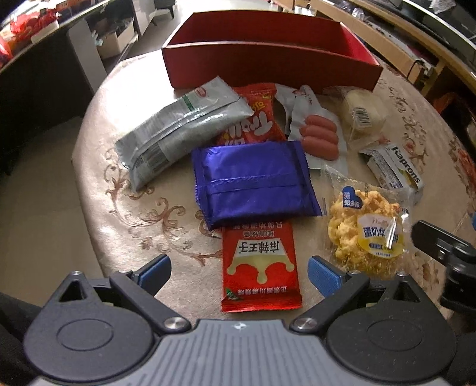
[request] Imagine sliding the red sachet at pixel (260, 270) to where the purple packet at pixel (252, 183) is: how far left/right, up/down and forward/back does it go, by the camera's axes? [m] Use signs: + is right and down and forward. Return JSON.
[reply] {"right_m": -0.01, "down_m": -0.07, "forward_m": 0.02}
[request] To get the red sachet at pixel (260, 270) onto the red box at pixel (247, 47), is the required image direction down or up? Return JSON.
[reply] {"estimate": "up"}
[request] Is the red sachet at pixel (260, 270) too wide for a parallel gripper with a 0.03 m stroke? Return JSON.
[reply] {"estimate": true}
